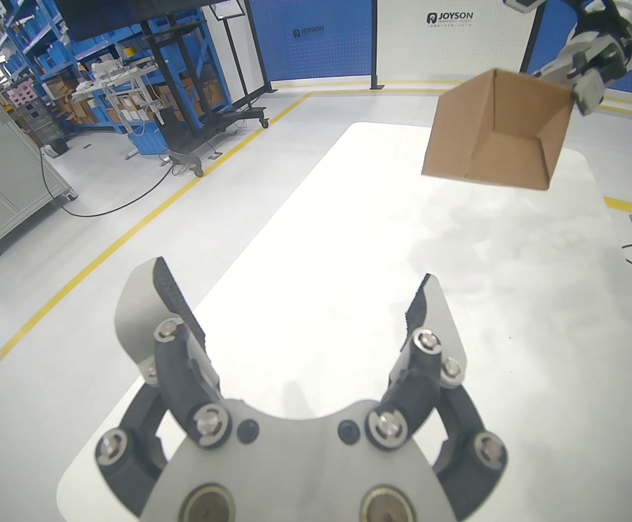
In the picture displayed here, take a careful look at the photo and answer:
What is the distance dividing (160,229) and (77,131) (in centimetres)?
453.7

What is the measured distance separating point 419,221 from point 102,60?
3.804 metres

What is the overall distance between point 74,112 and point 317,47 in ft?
13.175

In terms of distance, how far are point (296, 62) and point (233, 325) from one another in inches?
145.27

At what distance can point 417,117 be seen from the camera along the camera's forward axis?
6.767 ft

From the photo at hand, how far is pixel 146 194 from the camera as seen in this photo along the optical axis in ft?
6.350

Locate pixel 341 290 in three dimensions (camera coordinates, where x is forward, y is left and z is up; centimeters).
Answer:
(36.3, -6.1, -3.9)

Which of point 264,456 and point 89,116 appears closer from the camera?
point 264,456

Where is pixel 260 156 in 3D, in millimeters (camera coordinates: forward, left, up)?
(2036, 358, 938)

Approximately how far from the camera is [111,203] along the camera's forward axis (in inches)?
76.71

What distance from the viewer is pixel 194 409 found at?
6.3 centimetres

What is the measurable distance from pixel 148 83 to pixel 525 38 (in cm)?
340.0

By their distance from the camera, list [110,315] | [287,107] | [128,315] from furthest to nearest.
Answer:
[287,107], [110,315], [128,315]

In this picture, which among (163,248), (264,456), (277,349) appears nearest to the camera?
(264,456)

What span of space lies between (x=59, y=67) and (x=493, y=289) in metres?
4.942

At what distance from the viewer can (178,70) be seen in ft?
6.849

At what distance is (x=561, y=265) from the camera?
0.337 meters

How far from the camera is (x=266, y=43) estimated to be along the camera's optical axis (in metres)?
2.867

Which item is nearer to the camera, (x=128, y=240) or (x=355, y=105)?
(x=128, y=240)

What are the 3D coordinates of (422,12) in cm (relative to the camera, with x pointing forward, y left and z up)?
(200.3, -113.2, 236.8)

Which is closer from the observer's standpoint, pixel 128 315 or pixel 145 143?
pixel 128 315

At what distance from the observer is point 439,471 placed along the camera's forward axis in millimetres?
64

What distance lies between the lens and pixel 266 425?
0.060 metres
